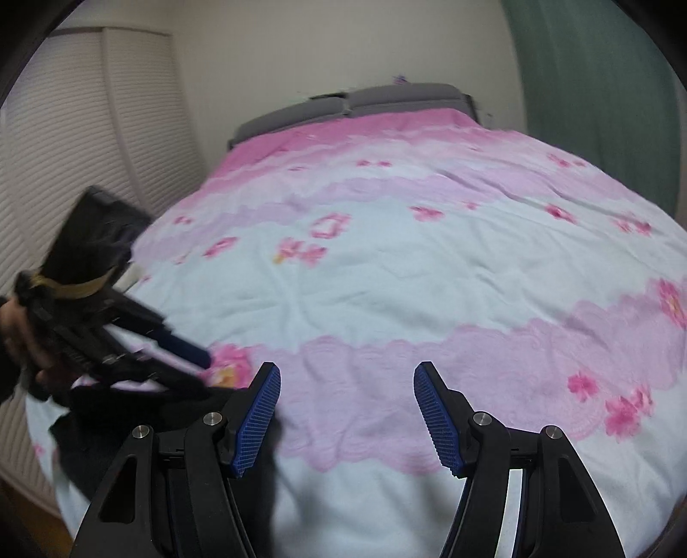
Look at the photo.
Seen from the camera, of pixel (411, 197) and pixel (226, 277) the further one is pixel (411, 197).
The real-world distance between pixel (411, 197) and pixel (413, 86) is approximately 1.808m.
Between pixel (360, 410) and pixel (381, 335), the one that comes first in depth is pixel (360, 410).
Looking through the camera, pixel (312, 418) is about 0.204m away.
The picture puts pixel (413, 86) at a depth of 1.483m.
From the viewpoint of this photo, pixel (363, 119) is 1.303m away.
